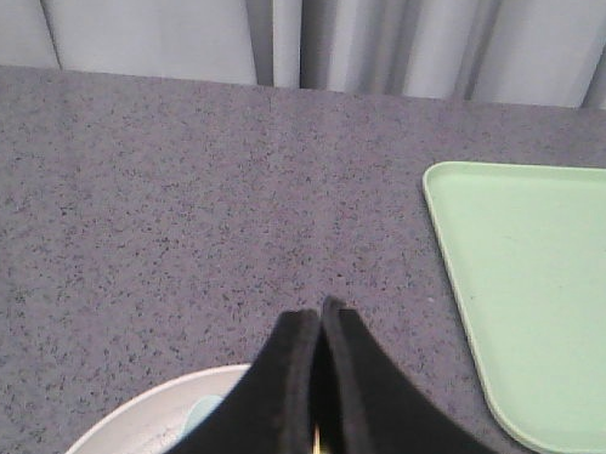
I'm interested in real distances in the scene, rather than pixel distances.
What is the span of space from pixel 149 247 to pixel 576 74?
46.4 cm

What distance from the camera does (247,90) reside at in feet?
1.975

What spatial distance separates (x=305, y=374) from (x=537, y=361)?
31.0 cm

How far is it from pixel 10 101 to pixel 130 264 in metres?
0.249

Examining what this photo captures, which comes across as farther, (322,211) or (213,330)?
(322,211)

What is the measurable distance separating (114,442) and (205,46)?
16.02 inches

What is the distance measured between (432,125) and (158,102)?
0.265 metres

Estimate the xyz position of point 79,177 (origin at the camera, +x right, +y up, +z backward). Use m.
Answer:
(-0.174, 0.038, -0.470)

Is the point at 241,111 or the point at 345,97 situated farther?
the point at 345,97

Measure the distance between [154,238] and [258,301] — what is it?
9.3 centimetres

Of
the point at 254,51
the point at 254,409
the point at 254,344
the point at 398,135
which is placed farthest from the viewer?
the point at 254,51

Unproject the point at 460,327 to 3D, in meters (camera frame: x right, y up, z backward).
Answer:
(0.101, -0.064, -0.382)

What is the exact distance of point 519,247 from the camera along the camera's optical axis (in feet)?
1.447

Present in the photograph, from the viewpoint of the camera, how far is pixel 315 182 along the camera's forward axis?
0.490 metres

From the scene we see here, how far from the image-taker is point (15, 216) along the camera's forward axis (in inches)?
16.92

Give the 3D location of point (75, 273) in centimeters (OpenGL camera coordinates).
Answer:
(-14.7, -3.0, -39.3)

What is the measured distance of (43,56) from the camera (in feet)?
1.945

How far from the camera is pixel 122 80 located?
592mm

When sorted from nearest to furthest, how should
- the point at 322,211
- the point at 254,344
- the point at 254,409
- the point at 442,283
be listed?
the point at 254,409, the point at 254,344, the point at 442,283, the point at 322,211

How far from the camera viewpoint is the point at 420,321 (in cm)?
38.3

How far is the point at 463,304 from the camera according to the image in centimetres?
37.9

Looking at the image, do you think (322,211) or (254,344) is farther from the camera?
(322,211)

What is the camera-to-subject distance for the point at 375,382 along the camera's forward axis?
0.089 meters
